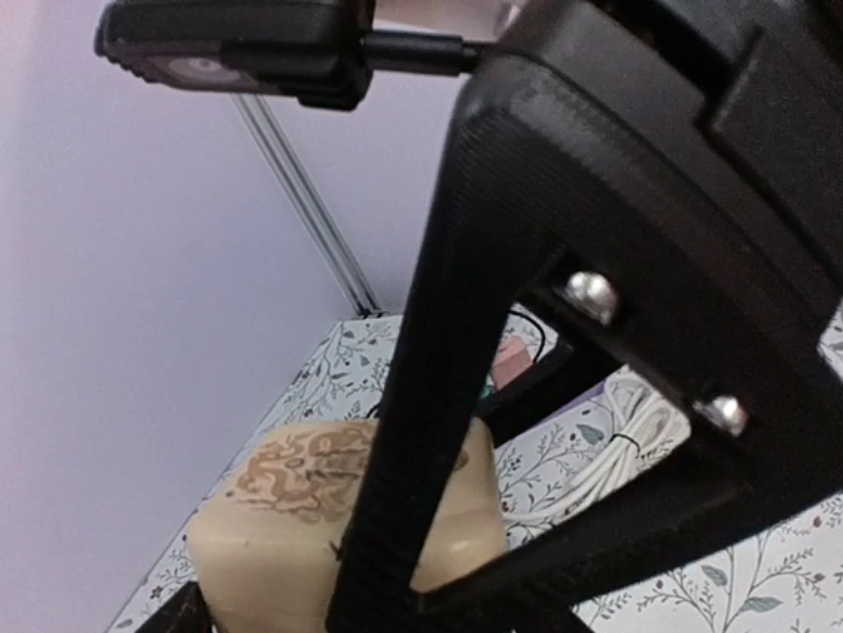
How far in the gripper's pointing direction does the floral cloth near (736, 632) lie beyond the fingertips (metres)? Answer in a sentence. For the fingertips to be even with the floral cloth near (736, 632), the arm must advance 0.072 m.
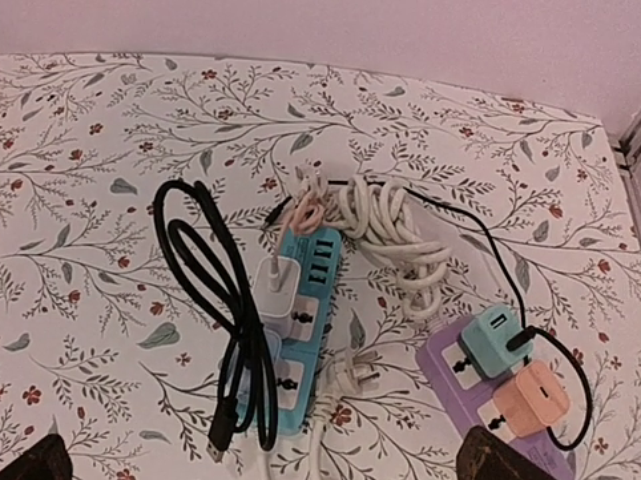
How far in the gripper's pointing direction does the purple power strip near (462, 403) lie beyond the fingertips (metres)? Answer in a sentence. For the fingertips to be even with the purple power strip near (462, 403), the arm must advance 0.134 m.
